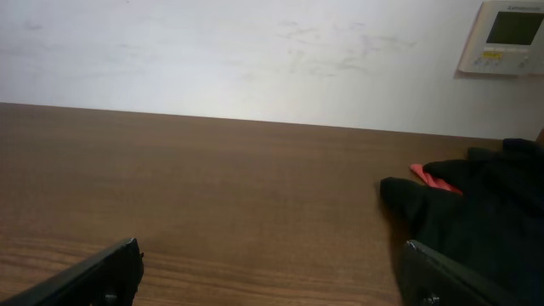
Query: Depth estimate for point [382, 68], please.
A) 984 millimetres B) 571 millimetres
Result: B
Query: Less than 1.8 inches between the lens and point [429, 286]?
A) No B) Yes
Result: A
